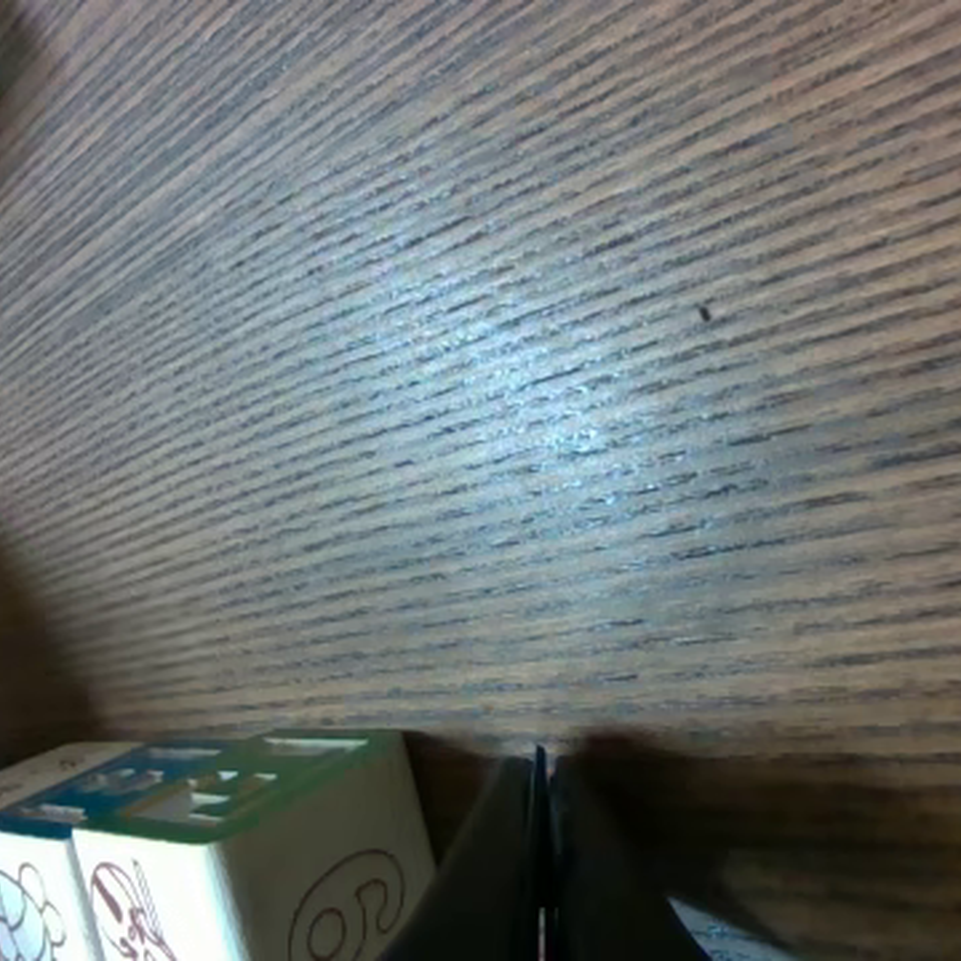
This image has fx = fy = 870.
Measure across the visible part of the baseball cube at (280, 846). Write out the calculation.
True span ≈ 4.1 cm
Edges: (76, 846), (428, 846)
Apparent span = 428 - 76 = 352 px
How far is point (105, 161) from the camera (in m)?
0.127
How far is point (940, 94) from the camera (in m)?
0.067
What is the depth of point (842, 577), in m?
0.078
